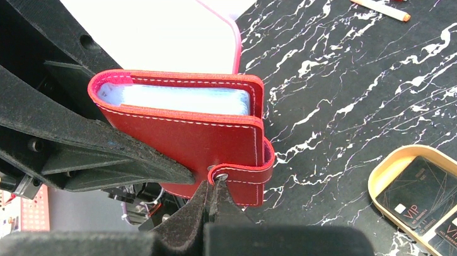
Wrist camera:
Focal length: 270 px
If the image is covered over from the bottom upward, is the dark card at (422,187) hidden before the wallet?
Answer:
Yes
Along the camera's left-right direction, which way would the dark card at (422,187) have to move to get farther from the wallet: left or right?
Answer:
Right
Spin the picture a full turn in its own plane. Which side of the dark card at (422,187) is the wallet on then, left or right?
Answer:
Left
